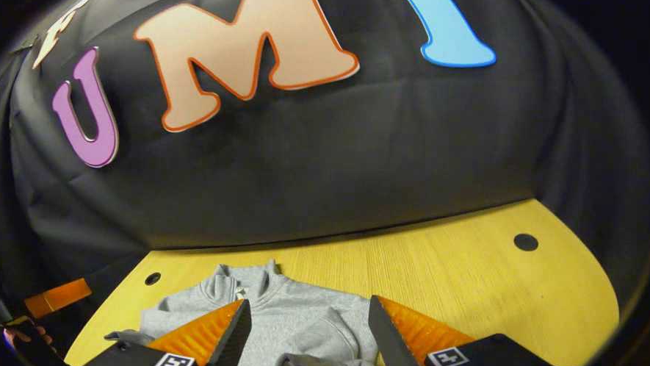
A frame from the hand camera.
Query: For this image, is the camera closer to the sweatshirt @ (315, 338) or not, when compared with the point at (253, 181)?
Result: yes
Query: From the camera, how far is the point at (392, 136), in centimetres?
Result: Depth: 40 centimetres.
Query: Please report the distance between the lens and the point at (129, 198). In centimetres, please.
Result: 42 centimetres.
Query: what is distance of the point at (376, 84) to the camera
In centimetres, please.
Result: Somewhere near 37 centimetres.
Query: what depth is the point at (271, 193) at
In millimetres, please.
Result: It's 439 millimetres away.
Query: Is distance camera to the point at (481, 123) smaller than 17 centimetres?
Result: no
